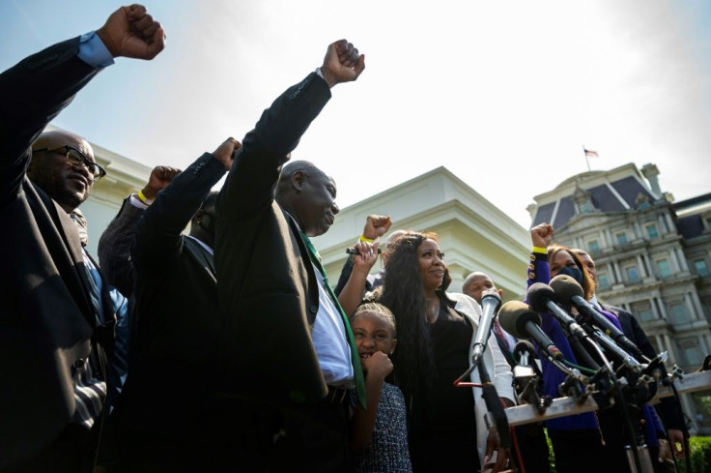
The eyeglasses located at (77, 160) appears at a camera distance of 119.6 cm.
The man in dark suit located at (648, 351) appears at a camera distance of 206.3 cm.
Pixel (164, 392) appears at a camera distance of 101.5 cm.
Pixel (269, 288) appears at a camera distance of 95.2 cm.
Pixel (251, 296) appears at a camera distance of 95.4 cm.
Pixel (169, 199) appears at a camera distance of 113.5 cm.
